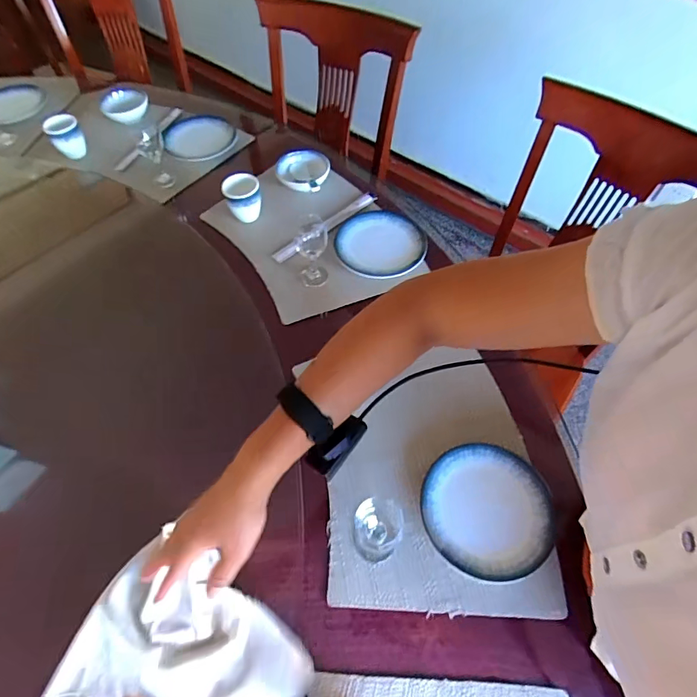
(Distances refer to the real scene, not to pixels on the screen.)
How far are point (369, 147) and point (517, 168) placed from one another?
697 mm

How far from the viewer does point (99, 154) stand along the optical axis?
1031mm

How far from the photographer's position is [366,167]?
201.3 cm

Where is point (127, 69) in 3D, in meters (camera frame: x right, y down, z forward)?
(-0.682, -0.861, 1.374)

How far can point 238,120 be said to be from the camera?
3.783 feet

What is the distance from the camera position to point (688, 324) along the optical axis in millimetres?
257

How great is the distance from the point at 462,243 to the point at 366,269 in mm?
1249

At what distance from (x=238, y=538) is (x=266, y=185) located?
0.760 meters

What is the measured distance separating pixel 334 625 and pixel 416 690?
11.4cm

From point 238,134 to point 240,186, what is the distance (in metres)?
0.278

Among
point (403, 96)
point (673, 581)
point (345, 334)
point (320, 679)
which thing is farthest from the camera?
point (403, 96)

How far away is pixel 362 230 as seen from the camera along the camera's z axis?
889 mm

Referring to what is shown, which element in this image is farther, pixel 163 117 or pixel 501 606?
pixel 163 117

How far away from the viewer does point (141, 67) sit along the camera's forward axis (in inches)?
53.47

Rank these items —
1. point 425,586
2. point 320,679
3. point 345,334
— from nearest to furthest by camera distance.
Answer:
point 345,334 < point 320,679 < point 425,586

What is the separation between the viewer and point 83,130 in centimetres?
104.5

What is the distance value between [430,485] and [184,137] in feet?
3.269

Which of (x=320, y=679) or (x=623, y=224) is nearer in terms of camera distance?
(x=623, y=224)

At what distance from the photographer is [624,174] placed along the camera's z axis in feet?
3.046

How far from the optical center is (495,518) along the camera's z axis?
1.983 ft

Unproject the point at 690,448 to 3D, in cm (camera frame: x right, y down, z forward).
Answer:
(19.9, 5.8, 25.9)

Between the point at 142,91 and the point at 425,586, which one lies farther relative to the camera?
the point at 142,91

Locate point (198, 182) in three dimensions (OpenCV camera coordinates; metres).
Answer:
(-0.342, -0.378, 1.013)
